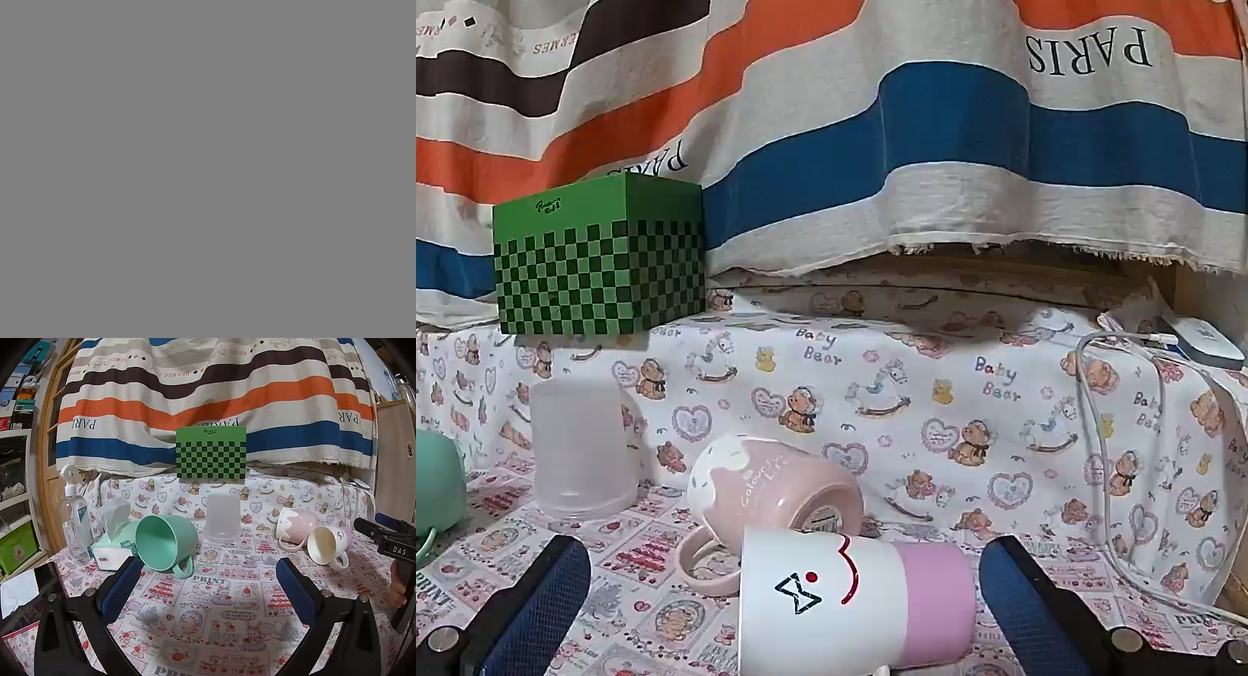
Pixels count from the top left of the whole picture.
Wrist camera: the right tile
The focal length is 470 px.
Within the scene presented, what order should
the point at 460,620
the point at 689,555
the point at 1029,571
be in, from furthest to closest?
1. the point at 689,555
2. the point at 460,620
3. the point at 1029,571

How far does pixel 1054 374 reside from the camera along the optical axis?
1.020ft

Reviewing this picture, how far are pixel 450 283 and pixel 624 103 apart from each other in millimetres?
308

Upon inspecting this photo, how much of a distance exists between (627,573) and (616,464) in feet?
0.349

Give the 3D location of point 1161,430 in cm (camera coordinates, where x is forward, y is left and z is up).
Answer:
(28.8, -25.3, -5.9)

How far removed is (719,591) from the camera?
0.245m

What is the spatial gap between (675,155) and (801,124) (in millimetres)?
158

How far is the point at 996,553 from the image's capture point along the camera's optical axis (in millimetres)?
97

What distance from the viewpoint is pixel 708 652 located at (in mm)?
198

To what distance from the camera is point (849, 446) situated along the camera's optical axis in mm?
350

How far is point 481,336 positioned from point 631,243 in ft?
0.834

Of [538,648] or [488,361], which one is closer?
[538,648]

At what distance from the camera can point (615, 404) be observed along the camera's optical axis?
1.146 feet

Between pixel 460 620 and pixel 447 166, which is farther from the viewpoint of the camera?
pixel 447 166

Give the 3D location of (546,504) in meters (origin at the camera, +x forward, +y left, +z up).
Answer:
(0.319, 0.236, -0.133)

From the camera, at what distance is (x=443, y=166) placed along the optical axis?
0.396 meters

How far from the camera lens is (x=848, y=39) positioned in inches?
12.11
